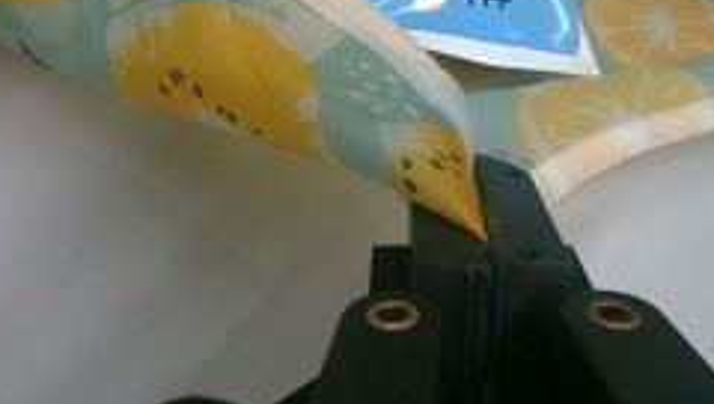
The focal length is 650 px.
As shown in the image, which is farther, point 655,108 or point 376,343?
point 655,108

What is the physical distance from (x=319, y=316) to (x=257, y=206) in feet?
0.09

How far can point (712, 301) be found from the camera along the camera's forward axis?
0.459 ft

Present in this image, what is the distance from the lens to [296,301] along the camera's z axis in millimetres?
133

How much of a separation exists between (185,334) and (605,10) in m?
0.14

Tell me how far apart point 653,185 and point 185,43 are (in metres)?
0.12

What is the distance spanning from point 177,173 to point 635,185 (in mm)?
107

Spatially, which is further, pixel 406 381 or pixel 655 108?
pixel 655 108

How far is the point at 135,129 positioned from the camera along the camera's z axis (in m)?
0.15

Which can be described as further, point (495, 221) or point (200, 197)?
point (200, 197)

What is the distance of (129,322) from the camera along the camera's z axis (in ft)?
0.42

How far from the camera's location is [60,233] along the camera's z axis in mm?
135

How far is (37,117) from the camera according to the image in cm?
14.7

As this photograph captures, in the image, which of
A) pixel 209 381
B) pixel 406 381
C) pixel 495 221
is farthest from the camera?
pixel 209 381

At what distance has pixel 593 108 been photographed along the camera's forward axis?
0.14 metres

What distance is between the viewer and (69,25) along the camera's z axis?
0.344ft

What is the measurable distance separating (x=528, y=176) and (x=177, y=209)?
0.249ft

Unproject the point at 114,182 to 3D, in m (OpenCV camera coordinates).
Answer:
(-0.051, -0.004, 0.141)

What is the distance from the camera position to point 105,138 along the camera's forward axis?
146mm

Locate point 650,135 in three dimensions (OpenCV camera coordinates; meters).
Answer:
(0.067, -0.015, 0.142)

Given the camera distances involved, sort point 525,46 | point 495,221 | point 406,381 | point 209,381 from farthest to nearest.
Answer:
1. point 525,46
2. point 209,381
3. point 495,221
4. point 406,381

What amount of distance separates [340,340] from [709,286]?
110 millimetres

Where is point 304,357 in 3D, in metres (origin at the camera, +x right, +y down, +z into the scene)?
(-0.010, 0.030, 0.128)
